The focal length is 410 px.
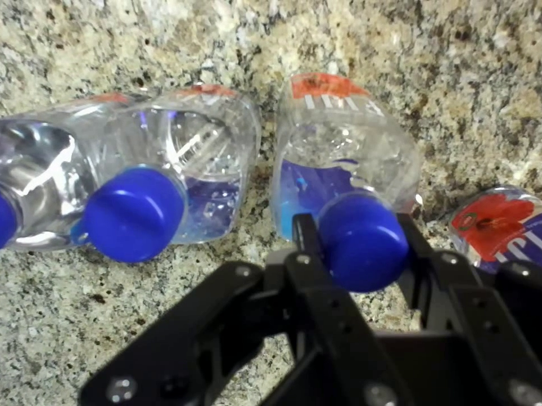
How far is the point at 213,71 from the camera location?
295 millimetres

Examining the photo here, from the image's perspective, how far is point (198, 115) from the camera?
0.180 meters

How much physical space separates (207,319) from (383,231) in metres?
0.068

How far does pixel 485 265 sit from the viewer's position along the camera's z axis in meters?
0.252

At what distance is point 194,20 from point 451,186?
0.731 ft

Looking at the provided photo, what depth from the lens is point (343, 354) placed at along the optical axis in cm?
7.9

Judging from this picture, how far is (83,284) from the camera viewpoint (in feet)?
1.194

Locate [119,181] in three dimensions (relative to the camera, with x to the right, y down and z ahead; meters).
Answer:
(-0.051, -0.007, 0.141)

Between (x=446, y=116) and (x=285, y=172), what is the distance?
16.1 cm

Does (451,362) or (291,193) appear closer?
(451,362)

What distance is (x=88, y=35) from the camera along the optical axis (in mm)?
292

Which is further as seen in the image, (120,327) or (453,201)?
(120,327)

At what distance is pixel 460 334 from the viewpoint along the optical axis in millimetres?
91

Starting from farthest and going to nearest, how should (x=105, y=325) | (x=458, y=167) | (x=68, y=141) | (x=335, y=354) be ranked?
(x=105, y=325) > (x=458, y=167) > (x=68, y=141) > (x=335, y=354)

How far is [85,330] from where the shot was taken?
0.381 metres

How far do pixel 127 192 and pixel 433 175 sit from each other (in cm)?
24.4

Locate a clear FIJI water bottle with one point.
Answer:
[348,133]

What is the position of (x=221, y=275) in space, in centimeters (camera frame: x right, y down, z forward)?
(-1.4, 2.1, 11.7)
